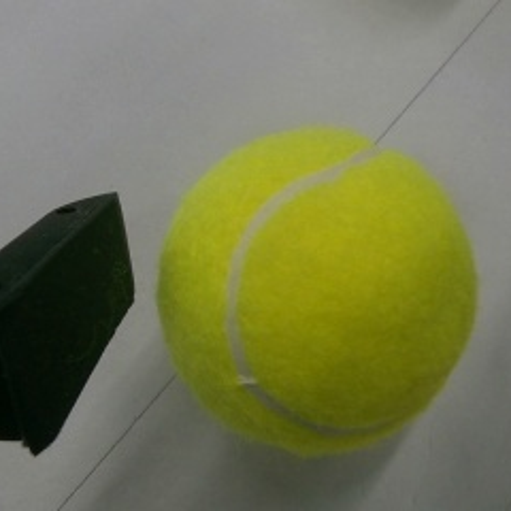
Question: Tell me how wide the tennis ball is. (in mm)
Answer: approximately 56 mm

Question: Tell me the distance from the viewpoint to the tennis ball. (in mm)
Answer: approximately 70 mm

